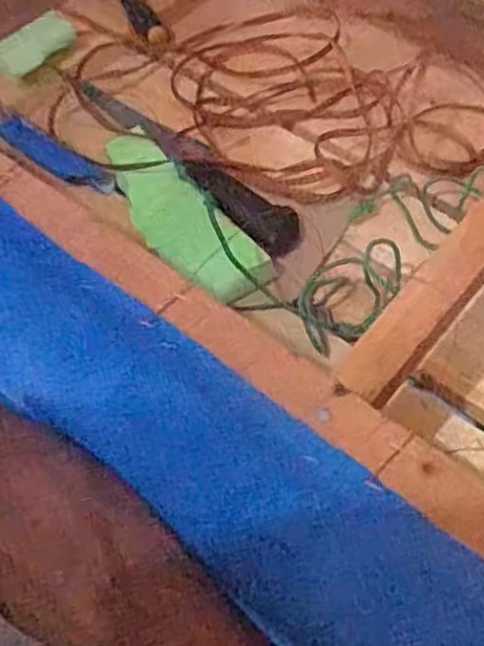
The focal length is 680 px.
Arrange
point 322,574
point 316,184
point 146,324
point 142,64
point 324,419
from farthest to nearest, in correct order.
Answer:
point 142,64
point 316,184
point 146,324
point 324,419
point 322,574

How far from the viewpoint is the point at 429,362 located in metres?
0.513

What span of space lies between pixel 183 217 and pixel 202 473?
267 mm

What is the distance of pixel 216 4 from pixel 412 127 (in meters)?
0.309

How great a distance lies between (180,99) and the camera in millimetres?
707

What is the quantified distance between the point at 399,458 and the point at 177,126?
454 mm

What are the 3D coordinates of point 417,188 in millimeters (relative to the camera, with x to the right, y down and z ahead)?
(162, -123, 605)

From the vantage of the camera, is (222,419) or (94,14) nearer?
(222,419)

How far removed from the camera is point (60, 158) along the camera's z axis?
646 millimetres

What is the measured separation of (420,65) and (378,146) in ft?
0.313

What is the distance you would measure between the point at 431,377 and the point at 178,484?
0.250m

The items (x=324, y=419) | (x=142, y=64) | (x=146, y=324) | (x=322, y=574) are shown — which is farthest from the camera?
(x=142, y=64)

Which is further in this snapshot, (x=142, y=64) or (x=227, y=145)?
(x=142, y=64)

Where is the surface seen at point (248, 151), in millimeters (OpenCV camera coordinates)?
(7, -169, 661)

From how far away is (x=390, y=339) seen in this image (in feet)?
1.285

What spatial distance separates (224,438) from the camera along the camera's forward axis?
34.3 centimetres

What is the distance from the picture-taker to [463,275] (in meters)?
0.405

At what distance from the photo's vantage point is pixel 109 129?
2.208ft

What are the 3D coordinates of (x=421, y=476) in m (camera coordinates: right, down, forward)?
(0.086, 0.073, 0.319)

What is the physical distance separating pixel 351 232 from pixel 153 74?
1.022 feet

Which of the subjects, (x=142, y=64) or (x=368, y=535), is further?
(x=142, y=64)

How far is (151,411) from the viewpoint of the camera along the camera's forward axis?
358 millimetres

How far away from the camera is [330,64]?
681mm
